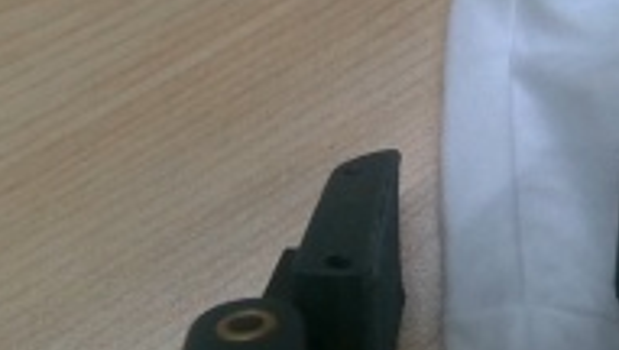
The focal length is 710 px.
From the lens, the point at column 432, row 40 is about 12.3 cm away.
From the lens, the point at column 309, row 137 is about 12.1 cm away.
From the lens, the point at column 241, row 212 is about 11.8 cm away.
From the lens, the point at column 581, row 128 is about 9.5 cm away.
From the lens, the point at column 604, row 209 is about 9.2 cm away.
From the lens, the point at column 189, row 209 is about 12.0 cm away.
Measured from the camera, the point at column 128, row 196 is 12.2 cm away.
